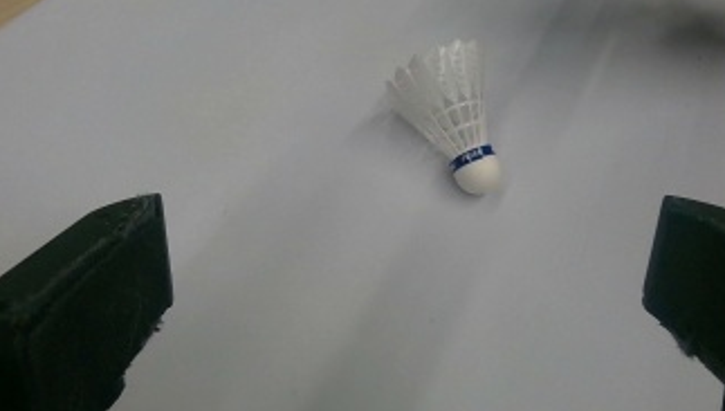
Q: Report the depth value at the shuttlecock at <454, 124>.
A) 16.8 cm
B) 26.6 cm
C) 66.2 cm
D) 41.9 cm
A: B)
Q: Report the depth value at the spot at <450, 30>.
A) 35.3 cm
B) 18.4 cm
A: A)
Q: Please tell me the depth of the spot at <512, 108> as seen from the camera.
A) 31.3 cm
B) 47.2 cm
C) 20.8 cm
D) 13.8 cm
A: A)
Q: the depth at the spot at <274, 55>?
A) 94.0 cm
B) 57.0 cm
C) 34.5 cm
A: C)
Q: The spot at <456, 37> or the spot at <526, 259>, which one's closer?
A) the spot at <456, 37>
B) the spot at <526, 259>
A: B)
Q: What depth does the camera see the spot at <445, 322> at?
A) 24.3 cm
B) 11.6 cm
A: A)
Q: The spot at <512, 108> from the shuttlecock at <454, 124>, distance?
A) 6.9 cm
B) 3.9 cm
A: A)
Q: Estimate how far from the lens the spot at <281, 115> is.
A) 53.9 cm
B) 31.5 cm
A: B)
